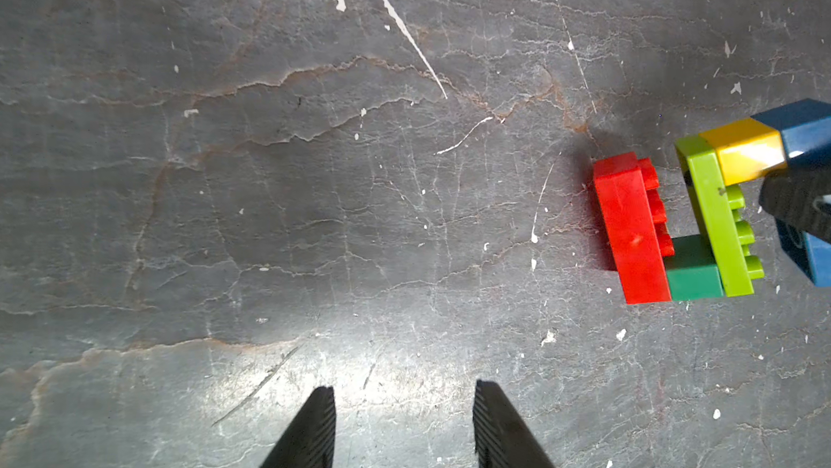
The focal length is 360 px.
Prompt: how much do i slide the jaws over and up or down so they're lined up on the blue brick at column 819, row 128
Answer in a sentence.
Response: You'd go 6.1 in right and 2.1 in up.

Prompt: From where this photo was taken, how far away is the blue brick at column 819, row 128? Tell me briefly.
Response: 5.3 in, roughly.

